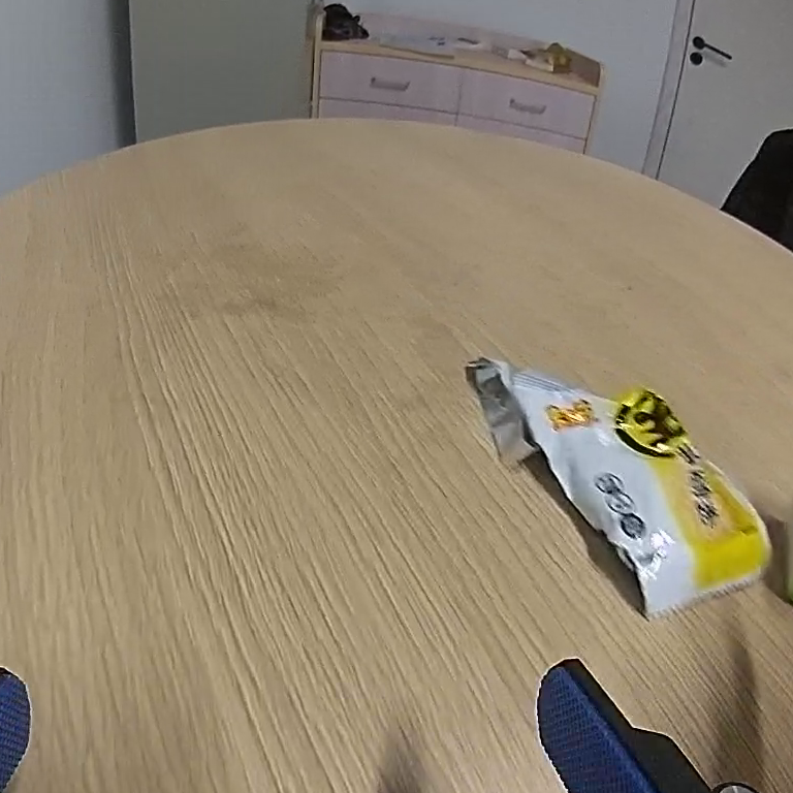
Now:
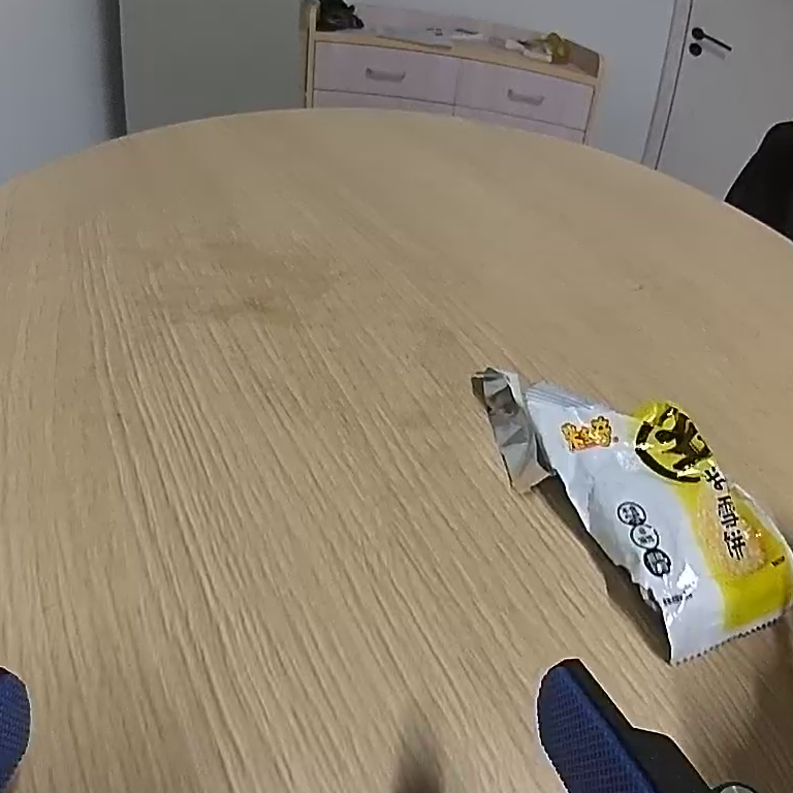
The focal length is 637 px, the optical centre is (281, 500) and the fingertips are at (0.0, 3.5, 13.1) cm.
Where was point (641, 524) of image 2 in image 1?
[618, 493]
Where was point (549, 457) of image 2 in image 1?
[534, 435]
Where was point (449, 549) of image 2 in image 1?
[442, 513]
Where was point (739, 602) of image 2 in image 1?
[711, 565]
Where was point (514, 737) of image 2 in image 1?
[501, 678]
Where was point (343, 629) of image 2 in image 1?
[348, 578]
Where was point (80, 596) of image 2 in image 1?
[111, 552]
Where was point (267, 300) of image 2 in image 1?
[277, 298]
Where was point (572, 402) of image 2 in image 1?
[557, 387]
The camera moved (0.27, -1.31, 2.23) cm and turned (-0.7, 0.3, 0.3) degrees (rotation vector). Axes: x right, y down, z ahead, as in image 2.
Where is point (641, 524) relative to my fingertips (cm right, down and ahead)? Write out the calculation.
In image 1: (618, 493)
Lens distortion: too large to triangulate
Depth: about 17.4 cm
Right of the camera: about 11.1 cm
Down from the camera: about 0.8 cm
Offset = (right, down, depth) - fingertips = (11.1, 0.8, 17.4) - (0.0, 3.5, 13.1) = (11.1, -2.7, 4.3) cm
Between the fingers? no
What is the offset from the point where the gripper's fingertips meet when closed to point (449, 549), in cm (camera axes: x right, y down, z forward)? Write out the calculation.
In image 1: (442, 513)
Lens distortion: small
Corrected for the turn = (442, 513) rotated by (0.7, -0.3, -0.3) degrees = (438, 504)
Disparity in y = 504 - 549 = -45 px
Pixels from centre = 504 - 500 = 4 px
Depth = (focal length * move down - pixels from centre * move ahead) / disparity = (637 * (-1.31) - 4 * 2.23) / (-45) = (-834.47 - 8.92) / (-45) = -843.39 / (-45) = 18.7 cm
Right of the camera: about 5.1 cm
Down from the camera: about 1.5 cm
Offset = (right, down, depth) - fingertips = (5.1, 1.5, 18.7) - (0.0, 3.5, 13.1) = (5.1, -2.0, 5.6) cm
Between the fingers? no
